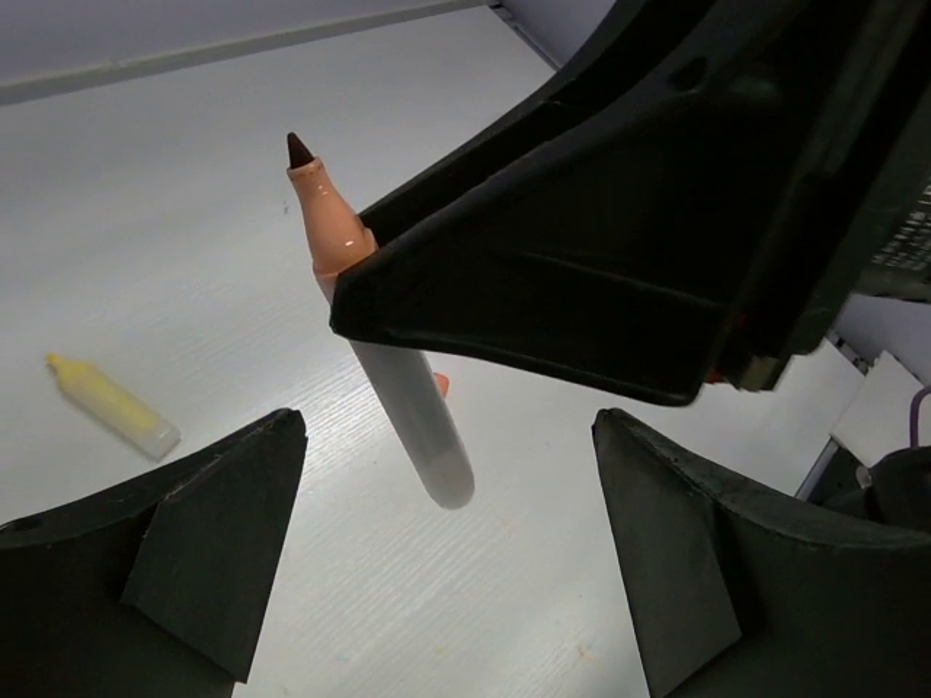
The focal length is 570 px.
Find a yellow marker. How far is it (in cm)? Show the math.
Pixel: (89, 388)
Opposite edges: (47, 356), (170, 449)
Span in pixels = √((170 - 47)² + (449 - 356)²) = 154 px
Actual span ≈ 10.4 cm
Depth = focal length · actual span / span in pixels = 570 · 10.4 / 154 = 38.5 cm
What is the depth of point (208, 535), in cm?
9.7
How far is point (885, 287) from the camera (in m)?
0.140
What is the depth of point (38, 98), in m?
0.482
